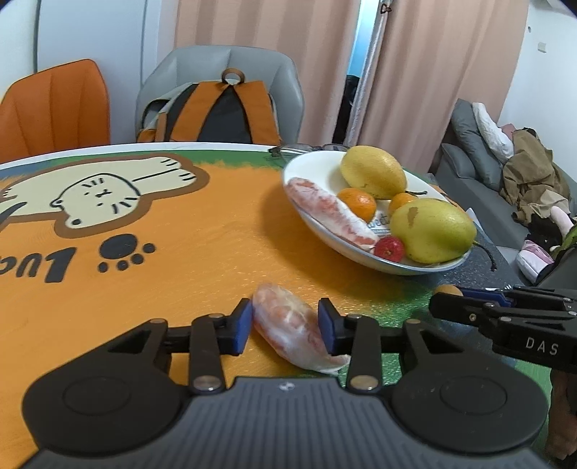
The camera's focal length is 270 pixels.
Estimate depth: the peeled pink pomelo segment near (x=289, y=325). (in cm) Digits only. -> 13.1
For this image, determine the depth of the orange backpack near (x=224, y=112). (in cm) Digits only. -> 58.1
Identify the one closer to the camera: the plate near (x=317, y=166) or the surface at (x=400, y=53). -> plate near (x=317, y=166)
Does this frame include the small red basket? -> no
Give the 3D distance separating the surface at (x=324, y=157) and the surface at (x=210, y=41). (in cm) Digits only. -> 121.8
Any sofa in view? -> yes
